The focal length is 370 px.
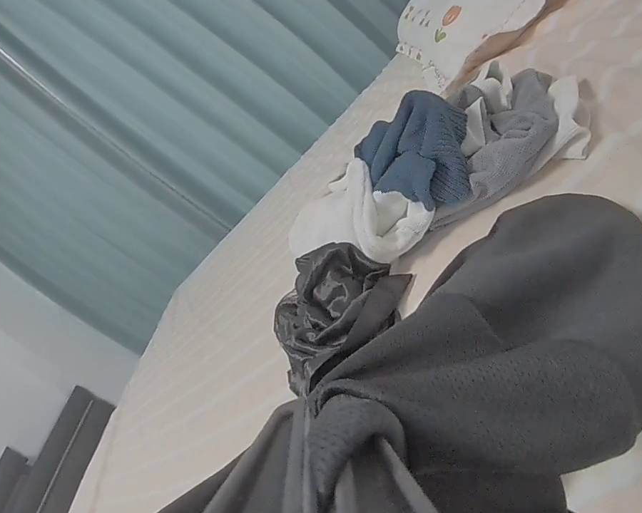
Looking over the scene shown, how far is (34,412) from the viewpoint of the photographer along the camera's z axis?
6.871 ft

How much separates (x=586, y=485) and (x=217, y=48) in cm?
172.8

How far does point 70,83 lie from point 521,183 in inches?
79.83

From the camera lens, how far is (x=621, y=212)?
22.7 cm

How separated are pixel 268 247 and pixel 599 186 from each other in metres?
0.817

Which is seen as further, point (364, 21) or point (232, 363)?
point (364, 21)

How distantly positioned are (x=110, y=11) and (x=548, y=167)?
5.994ft

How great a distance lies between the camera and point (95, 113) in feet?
5.277

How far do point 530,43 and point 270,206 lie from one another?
3.164 ft

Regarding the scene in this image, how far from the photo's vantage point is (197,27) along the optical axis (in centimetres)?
135.6

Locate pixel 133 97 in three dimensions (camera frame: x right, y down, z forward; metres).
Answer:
(-0.919, -0.756, 1.561)

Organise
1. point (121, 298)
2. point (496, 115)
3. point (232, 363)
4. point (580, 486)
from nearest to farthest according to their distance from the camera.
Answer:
point (580, 486), point (496, 115), point (232, 363), point (121, 298)

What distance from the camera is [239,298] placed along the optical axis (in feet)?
3.017

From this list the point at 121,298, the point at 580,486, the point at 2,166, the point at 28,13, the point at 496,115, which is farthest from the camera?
the point at 121,298

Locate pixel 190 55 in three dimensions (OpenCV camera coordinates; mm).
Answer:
(-582, -887, 1434)

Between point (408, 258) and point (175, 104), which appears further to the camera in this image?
point (175, 104)

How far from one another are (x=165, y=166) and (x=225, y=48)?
0.704m

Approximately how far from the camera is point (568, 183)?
30.5 centimetres

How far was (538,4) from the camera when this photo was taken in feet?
1.506

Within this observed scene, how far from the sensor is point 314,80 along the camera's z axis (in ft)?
4.928

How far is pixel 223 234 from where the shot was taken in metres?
2.030

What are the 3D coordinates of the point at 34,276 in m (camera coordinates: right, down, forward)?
(-2.203, 0.206, 2.402)

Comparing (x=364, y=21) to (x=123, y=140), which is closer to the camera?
(x=364, y=21)
